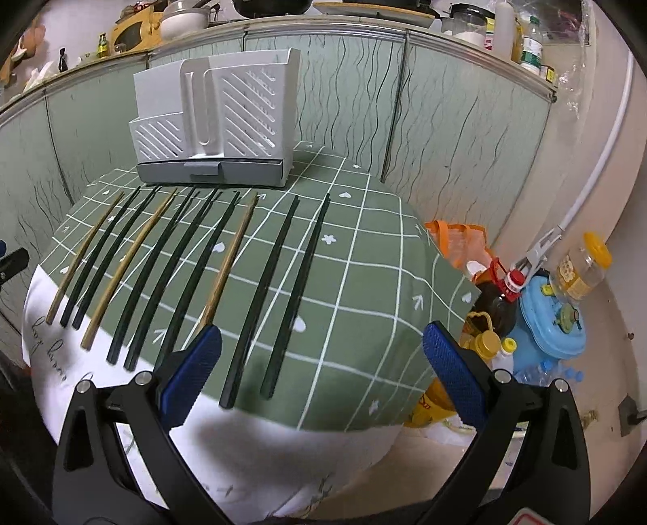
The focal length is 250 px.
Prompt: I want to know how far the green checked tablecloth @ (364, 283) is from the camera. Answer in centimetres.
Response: 20.9 centimetres.

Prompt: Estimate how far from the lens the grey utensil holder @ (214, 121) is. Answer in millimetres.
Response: 254 millimetres.

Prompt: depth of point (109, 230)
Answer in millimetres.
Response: 228 millimetres.

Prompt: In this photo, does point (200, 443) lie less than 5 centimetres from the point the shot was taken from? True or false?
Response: False.

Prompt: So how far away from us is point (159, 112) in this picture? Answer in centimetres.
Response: 24.9 centimetres.

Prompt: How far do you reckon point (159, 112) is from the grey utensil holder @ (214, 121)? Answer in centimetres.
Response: 10.2 centimetres.

